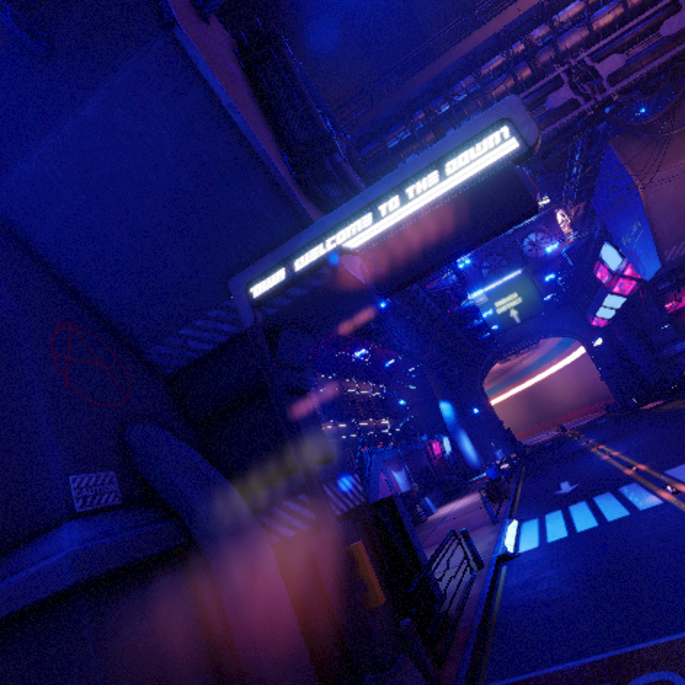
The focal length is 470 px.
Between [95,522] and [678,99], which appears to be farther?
[678,99]

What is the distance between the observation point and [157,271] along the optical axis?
950 cm

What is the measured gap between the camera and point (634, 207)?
79.0 feet

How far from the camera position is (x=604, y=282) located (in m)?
36.2

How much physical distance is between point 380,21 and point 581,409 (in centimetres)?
6229

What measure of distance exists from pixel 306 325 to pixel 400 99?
15.7 m

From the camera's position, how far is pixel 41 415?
777 cm

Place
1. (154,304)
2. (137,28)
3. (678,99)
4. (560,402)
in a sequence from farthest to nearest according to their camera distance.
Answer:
1. (560,402)
2. (678,99)
3. (154,304)
4. (137,28)

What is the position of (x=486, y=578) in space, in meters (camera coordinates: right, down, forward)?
(3.56, 5.84, 11.38)

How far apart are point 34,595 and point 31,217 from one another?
21.8 ft

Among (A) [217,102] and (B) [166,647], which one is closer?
(B) [166,647]

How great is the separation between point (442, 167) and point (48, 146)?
22.5 ft

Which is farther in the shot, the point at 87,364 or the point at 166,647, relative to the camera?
the point at 87,364

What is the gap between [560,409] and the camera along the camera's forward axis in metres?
73.4

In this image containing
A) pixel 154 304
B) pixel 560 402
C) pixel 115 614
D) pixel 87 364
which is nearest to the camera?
pixel 115 614

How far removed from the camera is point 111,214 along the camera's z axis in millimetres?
8896

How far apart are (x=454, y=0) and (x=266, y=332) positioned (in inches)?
3526

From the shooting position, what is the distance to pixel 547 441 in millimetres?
51738

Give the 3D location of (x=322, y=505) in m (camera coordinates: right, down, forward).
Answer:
(-0.31, 2.47, 6.97)

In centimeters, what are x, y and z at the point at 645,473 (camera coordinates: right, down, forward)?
(1052, 457, 1615)

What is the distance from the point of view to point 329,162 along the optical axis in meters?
9.07

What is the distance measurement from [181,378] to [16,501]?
4.02 metres

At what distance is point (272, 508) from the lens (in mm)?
9523
